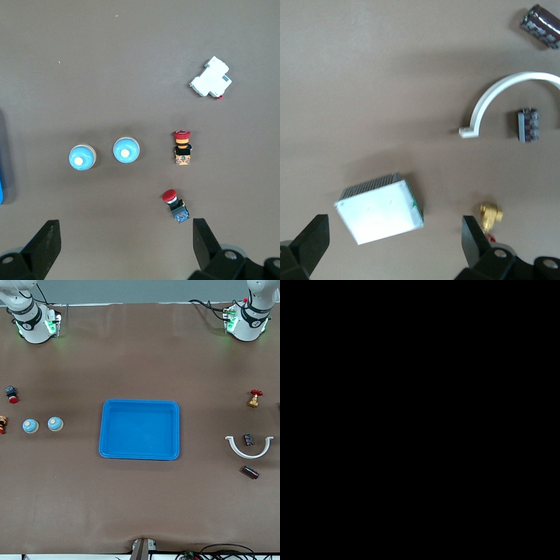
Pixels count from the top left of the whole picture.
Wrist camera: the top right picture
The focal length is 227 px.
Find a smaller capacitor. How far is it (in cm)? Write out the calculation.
Location: (528, 123)
Edges: (528, 108), (528, 142)
Apparent span = 142 - 108 = 34 px
Physical span ≈ 5.3 cm
Depth = focal length · physical span / apparent span = 227 · 5.3 / 34 = 35.4 cm
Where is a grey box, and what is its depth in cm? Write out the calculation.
Location: (379, 212)
Edges: (343, 220), (415, 197)
Apparent span = √((415 - 343)² + (220 - 197)²) = 76 px
Physical span ≈ 13.4 cm
Depth = focal length · physical span / apparent span = 227 · 13.4 / 76 = 40.0 cm
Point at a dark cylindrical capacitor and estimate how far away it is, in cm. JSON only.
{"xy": [547, 27], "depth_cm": 29.2}
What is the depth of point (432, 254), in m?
0.476
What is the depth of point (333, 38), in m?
0.327
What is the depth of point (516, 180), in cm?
40.7
